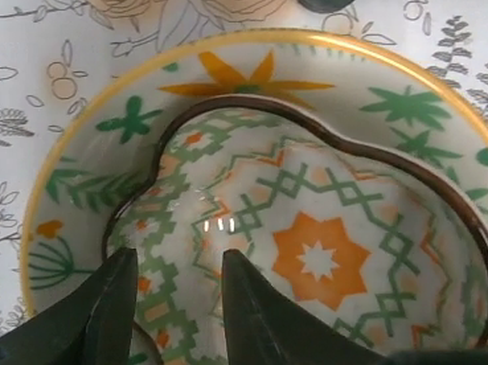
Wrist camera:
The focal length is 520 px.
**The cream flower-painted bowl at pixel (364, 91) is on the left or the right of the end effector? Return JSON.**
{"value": "right"}

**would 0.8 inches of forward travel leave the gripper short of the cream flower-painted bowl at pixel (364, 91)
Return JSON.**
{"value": false}

